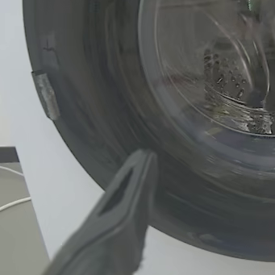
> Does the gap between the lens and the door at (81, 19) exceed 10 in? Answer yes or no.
yes
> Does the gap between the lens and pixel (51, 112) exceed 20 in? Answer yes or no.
no
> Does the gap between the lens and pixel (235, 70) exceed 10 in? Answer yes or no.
yes
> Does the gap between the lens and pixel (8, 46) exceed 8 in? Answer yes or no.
yes
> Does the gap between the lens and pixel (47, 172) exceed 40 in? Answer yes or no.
no
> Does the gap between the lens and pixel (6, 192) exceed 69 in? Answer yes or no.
no
